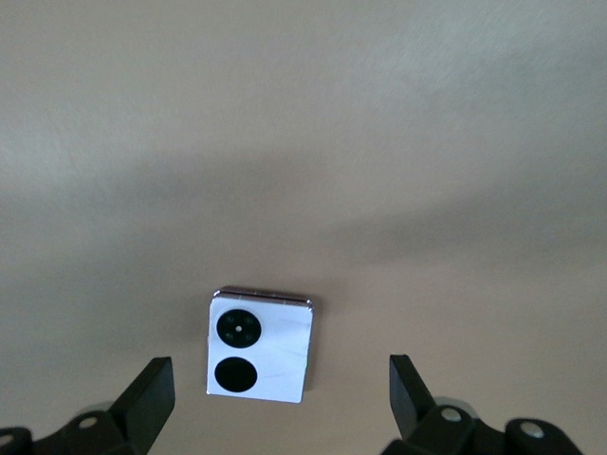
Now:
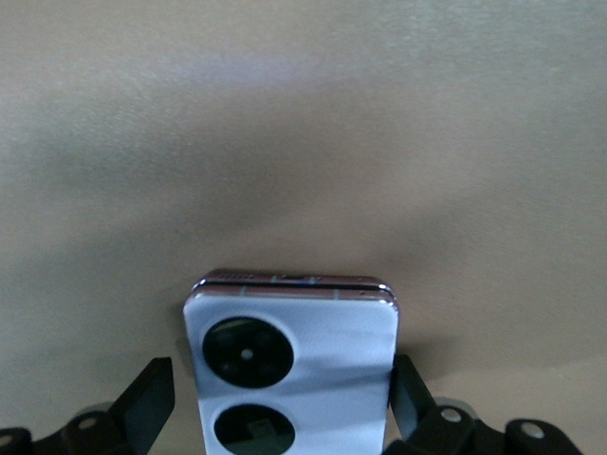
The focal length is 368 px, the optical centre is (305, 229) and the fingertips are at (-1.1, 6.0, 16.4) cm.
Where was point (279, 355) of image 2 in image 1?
[254, 330]
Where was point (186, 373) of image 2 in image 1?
[199, 344]
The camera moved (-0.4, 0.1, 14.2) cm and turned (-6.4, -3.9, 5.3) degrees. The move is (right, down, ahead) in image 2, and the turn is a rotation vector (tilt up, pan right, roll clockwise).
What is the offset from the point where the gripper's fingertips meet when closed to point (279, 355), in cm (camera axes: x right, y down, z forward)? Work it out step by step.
Match in image 1: (254, 330)
Lens distortion: small
With the camera's turn undone = (254, 330) rotated by (6.4, 3.9, -5.3) degrees = (288, 289)
Parallax in y = 289 − 355 = -66 px
Pixels from centre = 289 − 229 = 60 px
Depth = (focal length × move down − pixels from centre × move ahead) / parallax = (368 × 0.1 − 60 × 14.2) / (-66) = (36.8 − 852) / (-66) = -815.2 / (-66) = 12.4 cm
Right of the camera = (x − centre x) × depth / focal length = (279 − 305) × 12.4 / 368 = -0.9 cm
Down from the camera = (y − centre y) × depth / focal length = (355 − 229) × 12.4 / 368 = 4.2 cm
From the fingertips = (right, down, depth) − fingertips = (-0.9, 4.2, 12.4) − (-1.1, 6.0, 16.4) = (0.2, -1.8, -4.0) cm
Between the fingers? no
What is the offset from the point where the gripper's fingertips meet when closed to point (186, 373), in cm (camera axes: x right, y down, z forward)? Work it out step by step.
Match in image 1: (199, 344)
Lens distortion: small
With the camera's turn undone = (199, 344) rotated by (6.4, 3.9, -5.3) degrees = (237, 306)
Parallax in y = 306 − 373 = -67 px
Pixels from centre = 306 − 229 = 77 px
Depth = (focal length × move down − pixels from centre × move ahead) / parallax = (368 × 0.1 − 77 × 14.2) / (-67) = (36.8 − 1093.4) / (-67) = -1056.6 / (-67) = 15.8 cm
Right of the camera = (x − centre x) × depth / focal length = (186 − 305) × 15.8 / 368 = -5.1 cm
Down from the camera = (y − centre y) × depth / focal length = (373 − 229) × 15.8 / 368 = 6.2 cm
From the fingertips = (right, down, depth) − fingertips = (-5.1, 6.2, 15.8) − (-1.1, 6.0, 16.4) = (-4.0, 0.2, -0.6) cm
Between the fingers? maybe
